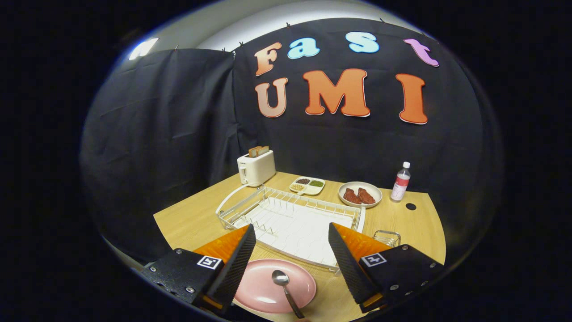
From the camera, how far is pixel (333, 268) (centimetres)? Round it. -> 24
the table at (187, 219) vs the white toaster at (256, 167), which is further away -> white toaster
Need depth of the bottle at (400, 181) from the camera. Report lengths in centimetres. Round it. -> 46
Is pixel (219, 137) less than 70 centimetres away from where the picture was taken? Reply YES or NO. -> NO.
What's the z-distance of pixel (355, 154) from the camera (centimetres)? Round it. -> 70
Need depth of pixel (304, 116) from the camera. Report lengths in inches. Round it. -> 31
